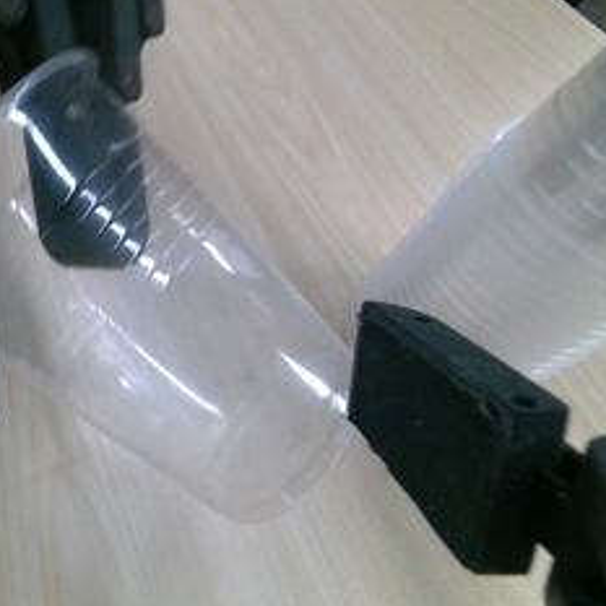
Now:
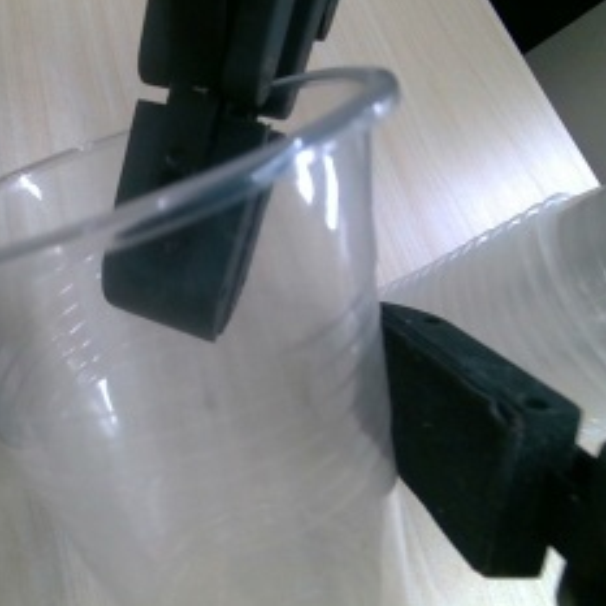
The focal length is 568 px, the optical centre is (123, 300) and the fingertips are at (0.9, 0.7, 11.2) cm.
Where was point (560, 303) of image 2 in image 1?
[531, 212]
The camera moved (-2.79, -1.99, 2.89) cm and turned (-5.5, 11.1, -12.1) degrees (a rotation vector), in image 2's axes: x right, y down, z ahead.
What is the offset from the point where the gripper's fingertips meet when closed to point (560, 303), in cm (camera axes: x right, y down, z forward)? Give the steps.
Match in image 1: (531, 212)
Lens distortion: small
With the camera's turn undone = (531, 212) rotated by (5.5, -11.1, 12.1) degrees = (400, 237)
Parallax in x = 400 - 560 = -160 px
Pixels from centre = 400 - 123 = 277 px
Depth = (focal length * move right - pixels from centre * move ahead) / parallax = (568 * (-2.79) - 277 * 2.89) / (-160) = (-1584.72 - 800.53) / (-160) = -2385.25 / (-160) = 14.9 cm
Right of the camera = (x - centre x) * depth / focal length = (560 - 123) * 14.9 / 568 = 11.5 cm
Down from the camera = (y - centre y) * depth / focal length = (303 - 300) * 14.9 / 568 = 0.1 cm
Offset = (right, down, depth) - fingertips = (11.5, 0.1, 14.9) - (0.9, 0.7, 11.2) = (10.6, -0.6, 3.7) cm
Would the fingertips close on that exact spot? no
